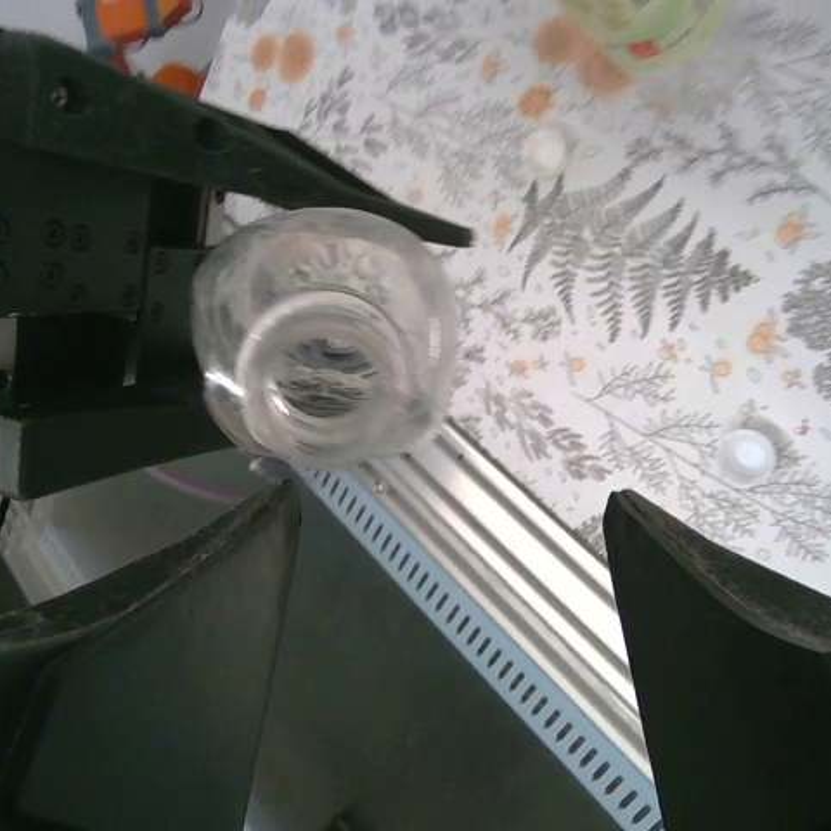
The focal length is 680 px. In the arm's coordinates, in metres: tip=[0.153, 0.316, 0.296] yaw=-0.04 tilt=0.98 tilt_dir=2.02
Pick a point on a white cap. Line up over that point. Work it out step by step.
White cap: pixel (745, 450)
Spot straight below the gripper: (743, 430)
Error right in the image ≈ 0.001 m
Error up in the image ≈ -0.012 m
Image right, in the arm's axes = (cos(yaw), sin(yaw)) = (cos(-0.04), sin(-0.04)) = (0.999, -0.040)
Image up, in the arm's axes = (-sin(yaw), cos(yaw)) = (0.040, 0.999)
Move = error right * image right + error up * image up = 0.001 * (0.999, -0.040) + (-0.012) * (0.040, 0.999) = (0.001, -0.012) m
New position = tip + move = (0.153, 0.316) + (0.001, -0.012) = (0.154, 0.304) m
Distance to move = sqrt(0.001^2 + (-0.012)^2) = 0.012 m
Lined up before the move (within 0.02 m)? 0.012 < 0.02, so yes
